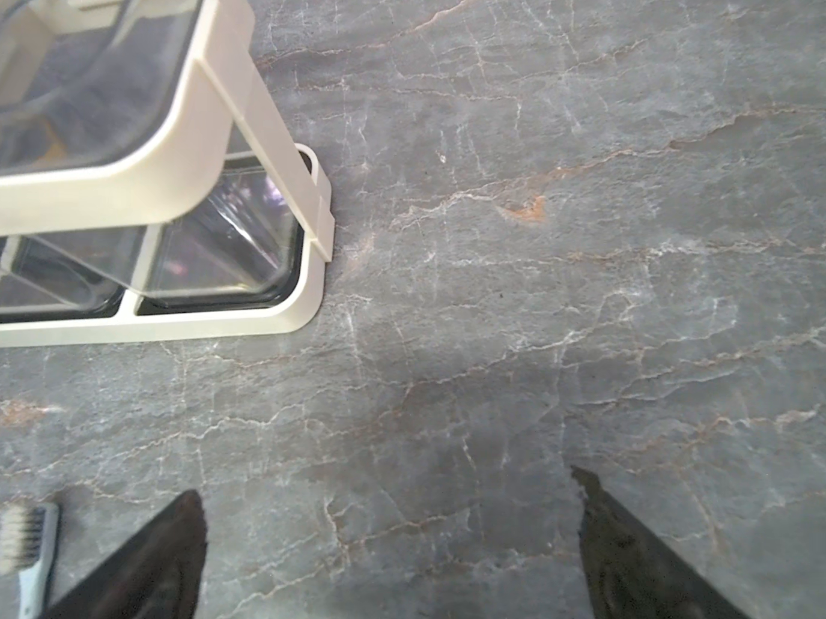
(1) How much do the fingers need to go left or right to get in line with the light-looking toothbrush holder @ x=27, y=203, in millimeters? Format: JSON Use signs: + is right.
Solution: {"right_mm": -83}
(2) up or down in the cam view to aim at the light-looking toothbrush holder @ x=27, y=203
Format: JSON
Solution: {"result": "up"}
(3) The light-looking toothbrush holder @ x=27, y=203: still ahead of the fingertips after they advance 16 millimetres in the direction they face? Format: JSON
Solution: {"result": true}
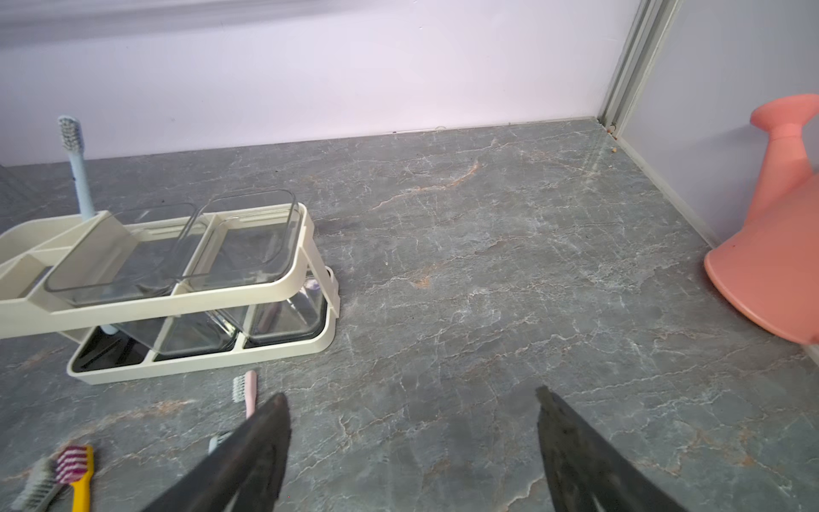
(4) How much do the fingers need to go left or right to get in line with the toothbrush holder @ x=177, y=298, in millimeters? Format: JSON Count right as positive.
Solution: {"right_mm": -157}
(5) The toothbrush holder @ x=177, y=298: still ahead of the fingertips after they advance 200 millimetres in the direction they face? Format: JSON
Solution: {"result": false}
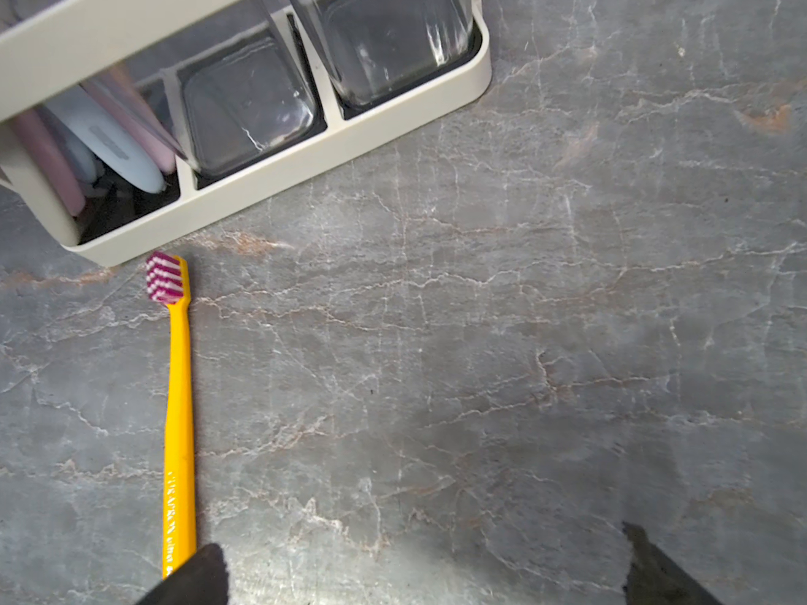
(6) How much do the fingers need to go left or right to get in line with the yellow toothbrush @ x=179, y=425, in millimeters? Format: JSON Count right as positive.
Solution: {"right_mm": -111}
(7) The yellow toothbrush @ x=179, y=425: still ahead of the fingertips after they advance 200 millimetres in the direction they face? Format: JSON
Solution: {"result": false}
